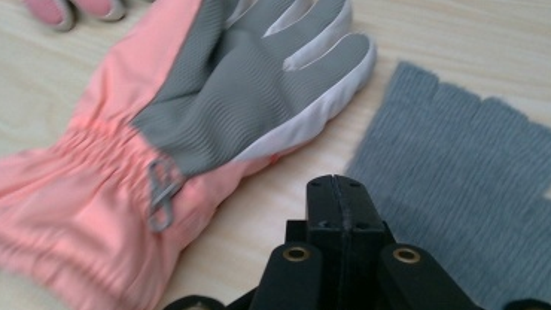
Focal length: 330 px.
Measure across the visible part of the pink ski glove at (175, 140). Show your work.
Physical size ≈ 8.5 cm
Edges: (98, 68), (231, 192)
Size in the image = √((231 - 98)² + (192 - 68)²) = 182 px
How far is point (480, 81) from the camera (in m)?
0.183
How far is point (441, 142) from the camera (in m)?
0.167
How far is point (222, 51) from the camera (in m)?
0.163
